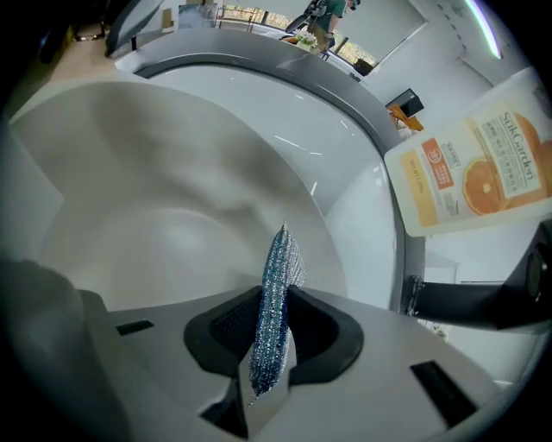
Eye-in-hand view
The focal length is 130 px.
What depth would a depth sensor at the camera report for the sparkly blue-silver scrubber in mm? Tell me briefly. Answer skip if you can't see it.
111 millimeters.
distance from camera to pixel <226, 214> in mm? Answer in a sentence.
Its depth is about 153 millimeters.
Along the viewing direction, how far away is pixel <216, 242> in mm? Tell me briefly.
141 millimeters.
